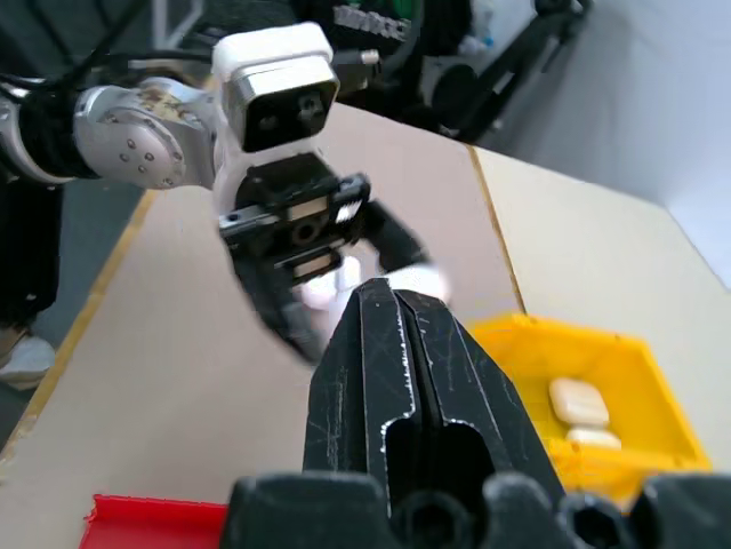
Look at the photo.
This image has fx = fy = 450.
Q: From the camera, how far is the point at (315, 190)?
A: Approximately 203 millimeters.
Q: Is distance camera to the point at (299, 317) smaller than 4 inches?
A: nope
